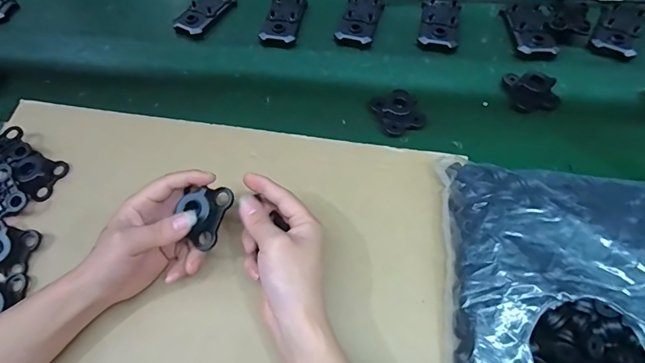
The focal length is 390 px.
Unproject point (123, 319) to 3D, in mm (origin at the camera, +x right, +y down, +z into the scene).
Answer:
(-186, 129, 351)

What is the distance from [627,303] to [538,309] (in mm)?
62

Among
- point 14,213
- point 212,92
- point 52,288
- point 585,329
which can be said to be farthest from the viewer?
point 212,92

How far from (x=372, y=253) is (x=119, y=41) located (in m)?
0.485

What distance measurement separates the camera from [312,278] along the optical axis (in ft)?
1.010

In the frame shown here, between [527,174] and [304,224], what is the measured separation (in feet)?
0.721

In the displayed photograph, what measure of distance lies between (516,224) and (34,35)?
724mm

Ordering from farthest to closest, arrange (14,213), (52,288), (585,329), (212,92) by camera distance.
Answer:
(212,92), (14,213), (585,329), (52,288)

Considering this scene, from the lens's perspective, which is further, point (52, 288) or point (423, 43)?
point (423, 43)

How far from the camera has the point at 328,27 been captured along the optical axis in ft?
1.850

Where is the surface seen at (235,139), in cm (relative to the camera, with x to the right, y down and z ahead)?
(-10.3, -5.0, 44.7)

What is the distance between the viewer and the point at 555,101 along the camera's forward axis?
49.1cm

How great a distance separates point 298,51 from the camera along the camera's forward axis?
546 millimetres

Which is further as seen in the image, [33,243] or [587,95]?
[587,95]

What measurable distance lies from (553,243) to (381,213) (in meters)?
0.147

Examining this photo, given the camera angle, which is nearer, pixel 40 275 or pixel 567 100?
pixel 40 275

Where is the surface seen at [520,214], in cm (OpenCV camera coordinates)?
(16.8, 2.7, 35.5)

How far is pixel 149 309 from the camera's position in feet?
1.174

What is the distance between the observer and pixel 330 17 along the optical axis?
574 millimetres

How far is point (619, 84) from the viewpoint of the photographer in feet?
1.744

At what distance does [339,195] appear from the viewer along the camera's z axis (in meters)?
0.423

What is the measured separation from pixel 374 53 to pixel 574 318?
38.0cm

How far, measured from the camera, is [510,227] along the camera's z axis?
352 mm
